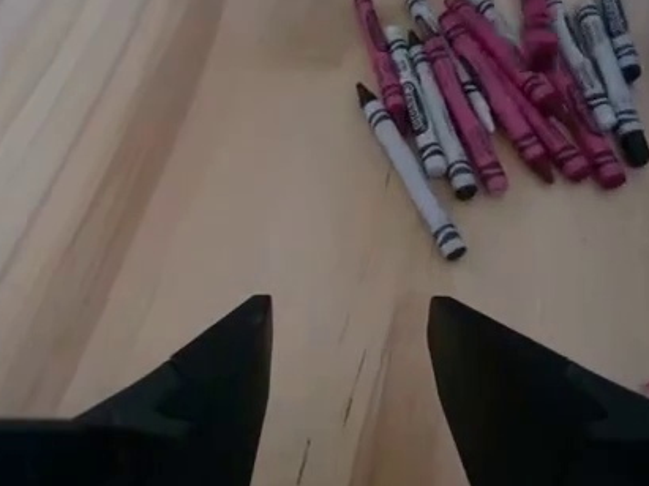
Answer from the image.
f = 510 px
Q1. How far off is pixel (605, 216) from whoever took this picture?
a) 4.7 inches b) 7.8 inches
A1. b

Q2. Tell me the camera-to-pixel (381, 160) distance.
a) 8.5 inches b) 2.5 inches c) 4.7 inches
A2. a

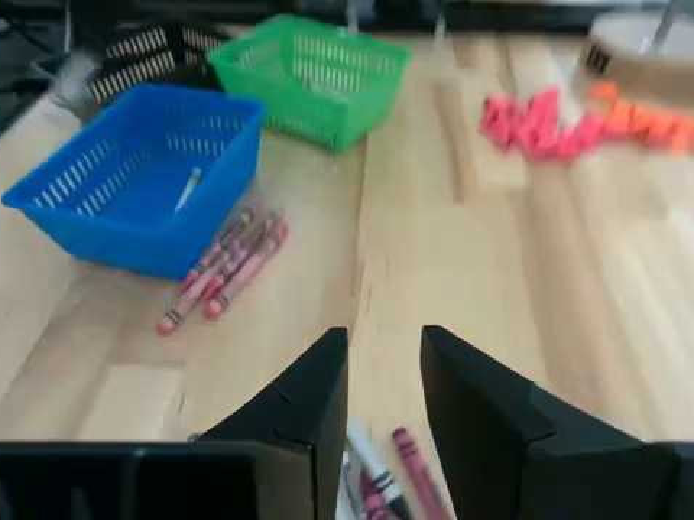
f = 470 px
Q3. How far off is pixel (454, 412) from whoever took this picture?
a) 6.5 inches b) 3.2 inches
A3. b

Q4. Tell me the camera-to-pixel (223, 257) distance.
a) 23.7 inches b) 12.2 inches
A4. b

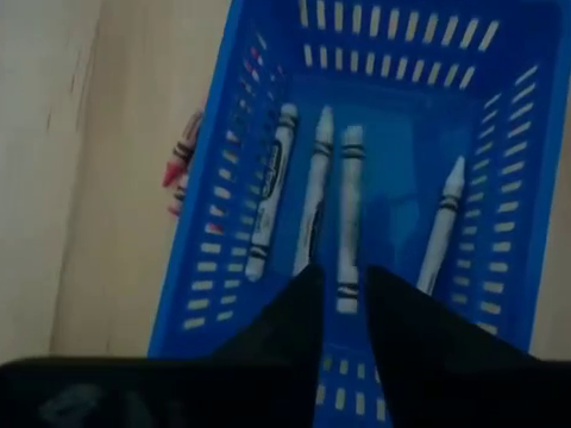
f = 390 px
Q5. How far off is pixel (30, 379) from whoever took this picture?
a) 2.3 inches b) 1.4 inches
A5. b

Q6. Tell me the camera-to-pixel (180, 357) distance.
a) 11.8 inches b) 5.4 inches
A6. b

